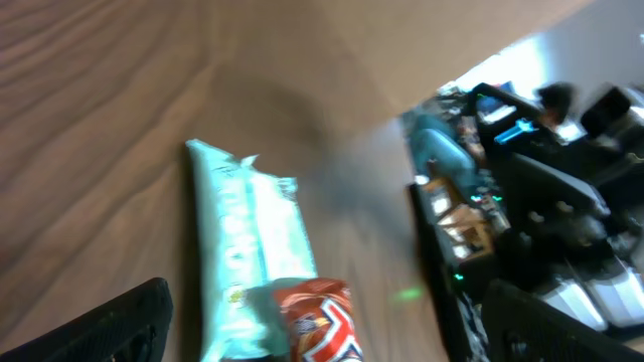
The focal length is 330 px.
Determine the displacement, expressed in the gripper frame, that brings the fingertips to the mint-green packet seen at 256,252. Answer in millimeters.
left by 36; down by 40; forward by 71
